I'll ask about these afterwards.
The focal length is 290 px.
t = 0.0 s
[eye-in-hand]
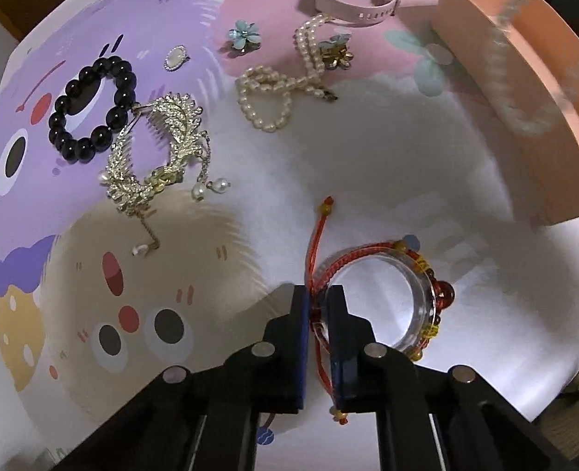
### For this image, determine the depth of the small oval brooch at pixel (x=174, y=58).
Approx. 160 mm

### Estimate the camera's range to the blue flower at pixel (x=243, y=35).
Approx. 144 mm

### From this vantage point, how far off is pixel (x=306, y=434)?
Approx. 121 mm

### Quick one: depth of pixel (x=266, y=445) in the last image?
Approx. 122 mm

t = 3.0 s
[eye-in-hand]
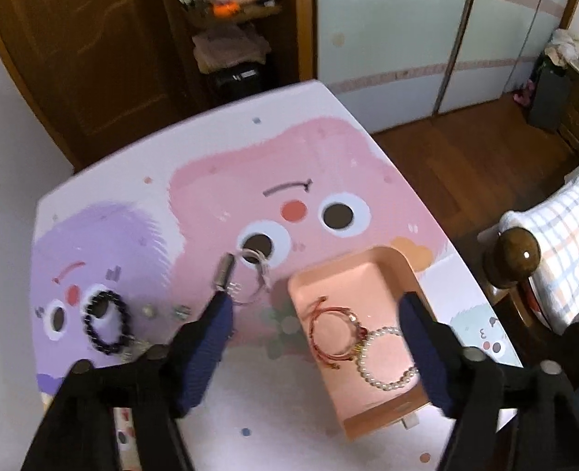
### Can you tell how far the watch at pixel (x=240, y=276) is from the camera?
Approx. 345 mm

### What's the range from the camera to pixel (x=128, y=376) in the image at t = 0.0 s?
Approx. 132 mm

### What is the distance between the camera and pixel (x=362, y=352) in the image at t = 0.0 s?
Approx. 77 mm

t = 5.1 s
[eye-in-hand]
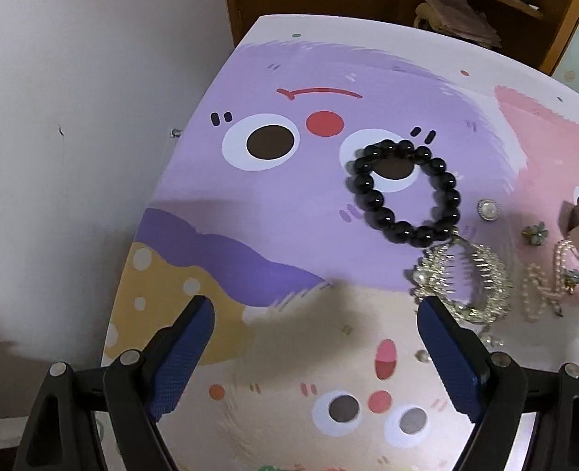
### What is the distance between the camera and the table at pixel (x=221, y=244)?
Approx. 196 mm

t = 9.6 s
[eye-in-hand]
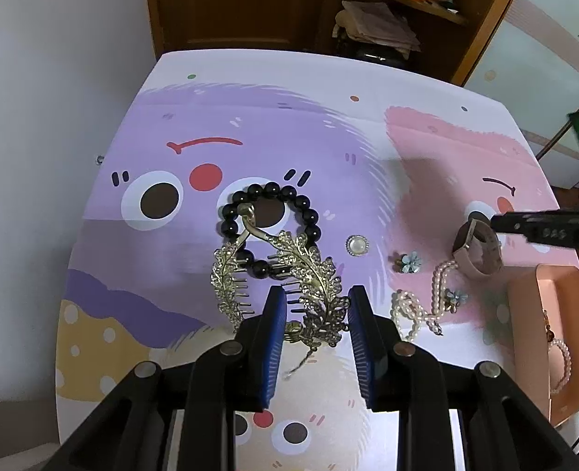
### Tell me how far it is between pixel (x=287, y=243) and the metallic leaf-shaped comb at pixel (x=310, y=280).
Approx. 25 mm

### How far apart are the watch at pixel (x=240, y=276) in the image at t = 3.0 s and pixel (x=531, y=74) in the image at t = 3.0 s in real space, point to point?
Approx. 2496 mm

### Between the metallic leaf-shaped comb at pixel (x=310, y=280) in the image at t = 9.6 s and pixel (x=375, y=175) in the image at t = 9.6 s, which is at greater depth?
Pixel (x=375, y=175) in the image at t = 9.6 s

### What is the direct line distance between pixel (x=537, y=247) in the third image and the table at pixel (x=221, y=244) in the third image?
Approx. 257 mm

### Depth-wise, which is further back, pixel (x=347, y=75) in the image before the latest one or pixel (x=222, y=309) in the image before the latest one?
Pixel (x=347, y=75) in the image before the latest one

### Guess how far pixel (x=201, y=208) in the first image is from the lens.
Approx. 142 mm

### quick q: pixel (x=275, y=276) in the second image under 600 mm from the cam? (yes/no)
Yes

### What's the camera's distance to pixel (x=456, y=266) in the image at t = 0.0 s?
Approx. 128 mm

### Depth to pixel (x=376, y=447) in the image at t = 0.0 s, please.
Approx. 117 mm

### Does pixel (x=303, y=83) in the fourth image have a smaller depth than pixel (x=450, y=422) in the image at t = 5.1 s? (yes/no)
No

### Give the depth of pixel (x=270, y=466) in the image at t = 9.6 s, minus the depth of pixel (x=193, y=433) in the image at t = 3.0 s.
-92 mm

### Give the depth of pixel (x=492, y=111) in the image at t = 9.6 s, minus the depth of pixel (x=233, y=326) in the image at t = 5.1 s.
233 mm

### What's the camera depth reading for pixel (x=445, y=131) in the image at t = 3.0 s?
Approx. 1335 mm

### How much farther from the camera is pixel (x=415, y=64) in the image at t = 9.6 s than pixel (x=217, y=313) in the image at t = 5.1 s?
753 mm

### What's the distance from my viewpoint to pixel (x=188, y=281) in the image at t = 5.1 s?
Approx. 186 mm

